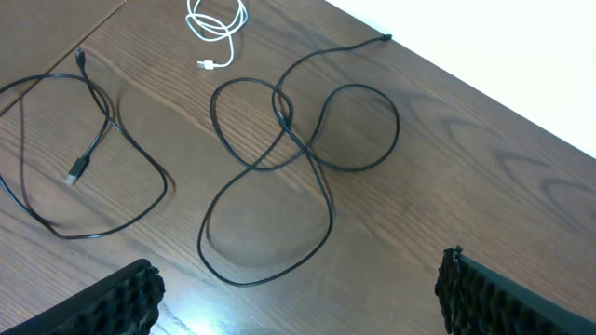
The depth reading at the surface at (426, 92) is 21.8 inches.
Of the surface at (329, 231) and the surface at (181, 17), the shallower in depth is the surface at (329, 231).
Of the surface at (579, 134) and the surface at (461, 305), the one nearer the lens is the surface at (461, 305).
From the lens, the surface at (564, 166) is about 21.3 inches away.
